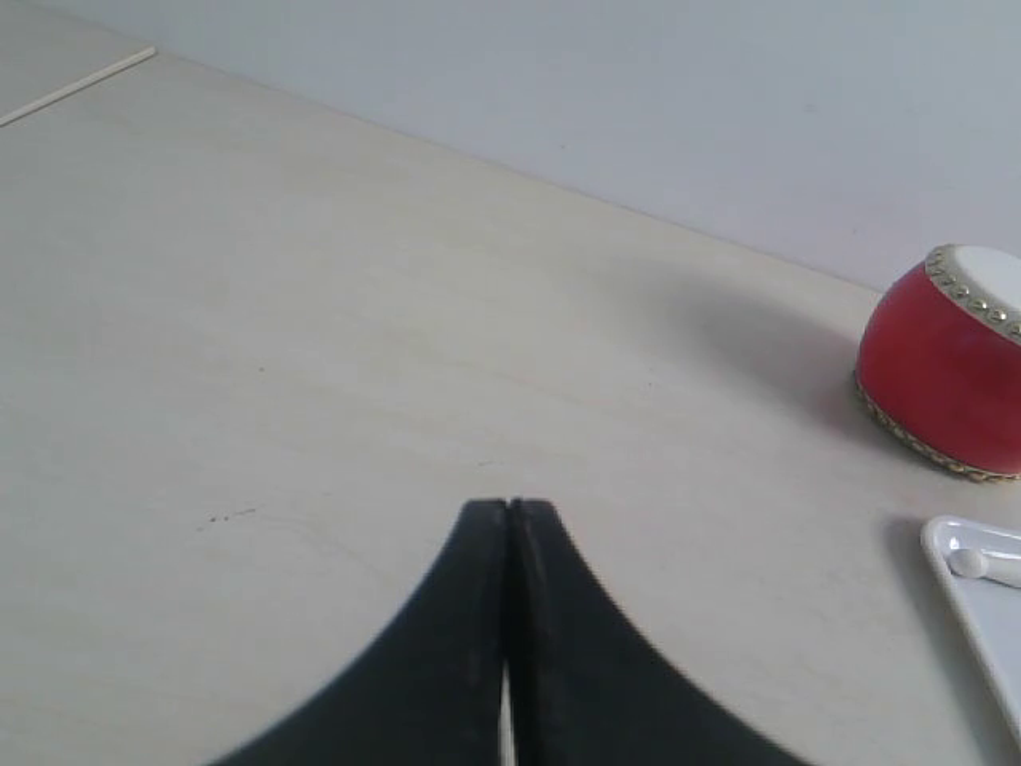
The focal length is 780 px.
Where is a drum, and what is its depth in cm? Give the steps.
Pixel: (937, 374)
Opposite edges: (938, 248), (938, 463)
Apparent span = 463 - 248 = 215 px
Real span: about 13.3 cm
Distance from the camera = focal length * real span / apparent span = 780 * 13.3 / 215 = 48.3 cm
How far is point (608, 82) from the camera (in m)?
0.610
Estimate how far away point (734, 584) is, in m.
0.365
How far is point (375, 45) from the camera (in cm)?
62.2
